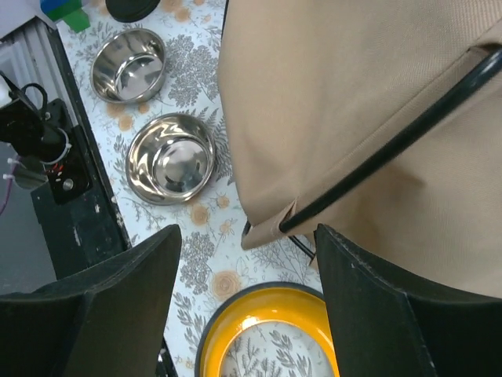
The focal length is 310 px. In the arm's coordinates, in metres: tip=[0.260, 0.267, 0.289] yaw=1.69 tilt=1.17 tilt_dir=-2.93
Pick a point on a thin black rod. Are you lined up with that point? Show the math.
Thin black rod: at (490, 66)
Spot straight below the gripper: (264, 242)
Error right in the image: about 0.085 m
Error up in the image: about 0.035 m
Image right, in the arm's axes = (cos(yaw), sin(yaw)) = (cos(1.69), sin(1.69)) = (-0.119, 0.993)
Image up, in the arm's axes = (-sin(yaw), cos(yaw)) = (-0.993, -0.119)
Move = error right * image right + error up * image up = 0.085 * (-0.119, 0.993) + 0.035 * (-0.993, -0.119) = (-0.045, 0.080) m
New position = tip + move = (0.260, 0.267) + (-0.045, 0.080) = (0.215, 0.347) m
Distance to move = sqrt((-0.045)^2 + 0.080^2) = 0.092 m
Lined up (within 0.02 m)? 0.092 >= 0.02, so no
